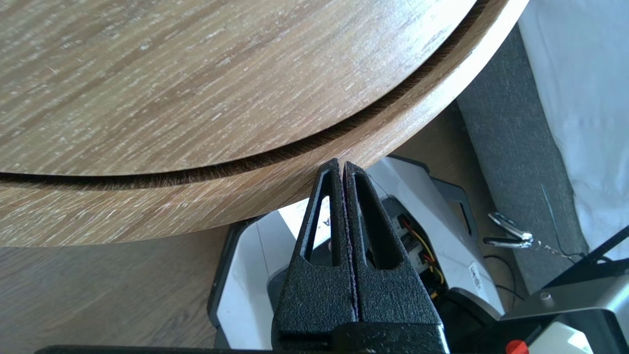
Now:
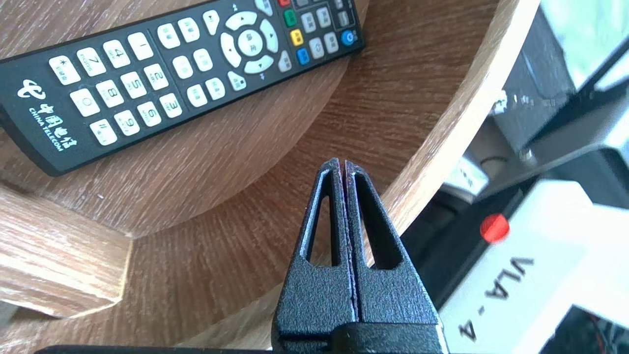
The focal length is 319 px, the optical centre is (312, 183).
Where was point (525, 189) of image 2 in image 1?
[544, 325]
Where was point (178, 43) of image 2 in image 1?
hidden
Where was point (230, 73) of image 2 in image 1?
hidden
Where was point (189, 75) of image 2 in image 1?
hidden
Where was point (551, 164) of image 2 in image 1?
[564, 311]
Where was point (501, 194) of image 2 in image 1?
[522, 323]
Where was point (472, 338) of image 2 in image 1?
out of view
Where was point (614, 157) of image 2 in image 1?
[613, 320]
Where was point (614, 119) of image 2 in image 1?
[615, 291]
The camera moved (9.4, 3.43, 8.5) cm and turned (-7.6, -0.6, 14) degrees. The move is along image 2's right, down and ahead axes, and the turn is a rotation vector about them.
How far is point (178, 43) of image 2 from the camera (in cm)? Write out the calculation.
Same point in image 1: hidden, so can't triangulate
Estimated depth: about 15.3 cm
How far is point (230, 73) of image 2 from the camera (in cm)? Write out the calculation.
Same point in image 1: hidden, so can't triangulate
Estimated depth: about 16.6 cm
